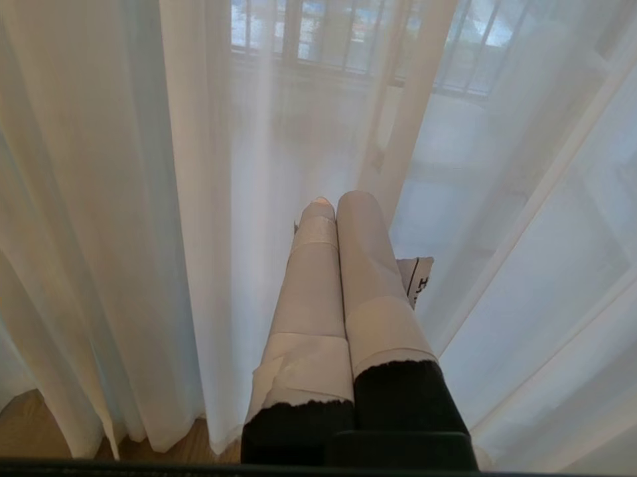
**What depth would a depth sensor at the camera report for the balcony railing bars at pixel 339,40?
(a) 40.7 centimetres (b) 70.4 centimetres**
a

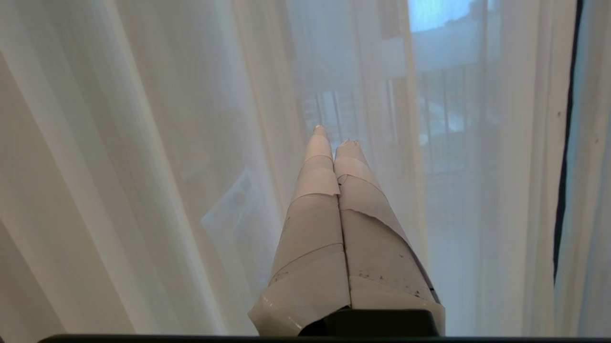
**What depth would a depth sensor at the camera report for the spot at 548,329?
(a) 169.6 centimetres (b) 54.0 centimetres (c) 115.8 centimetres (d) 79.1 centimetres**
b

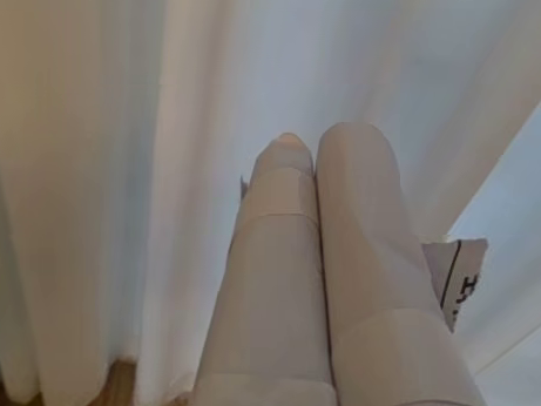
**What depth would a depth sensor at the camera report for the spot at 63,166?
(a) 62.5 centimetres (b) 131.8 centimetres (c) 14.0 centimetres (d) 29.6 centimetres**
a

